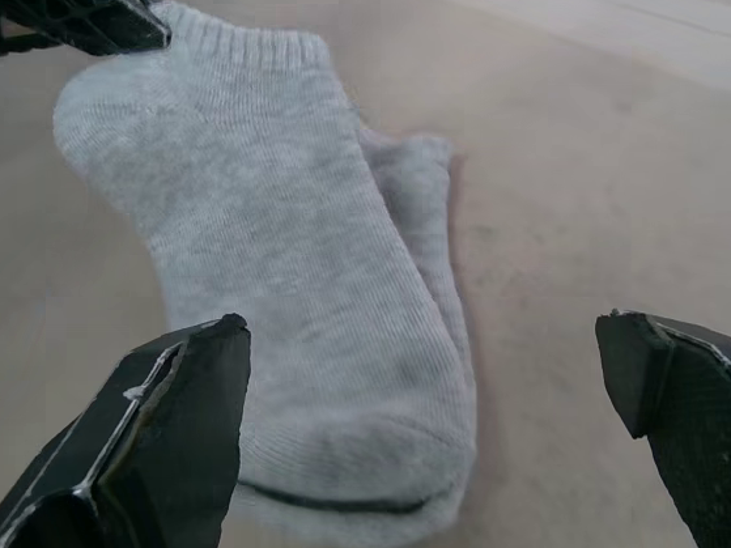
From the camera's point of view, is the spot at (294, 89) more than 10 centimetres away?

yes

From the camera's point of view, is the spot at (298, 376) more than 8 centimetres away?

yes

From the camera's point of view, is the spot at (560, 140) more than 40 centimetres away?

no

From the camera's point of view, is the spot at (634, 213) more than 10 centimetres away?

yes

From the camera's point of view, is the spot at (373, 518) more than 8 centimetres away?

yes

From the camera's point of view, is the spot at (311, 311) more than 35 centimetres away?

no

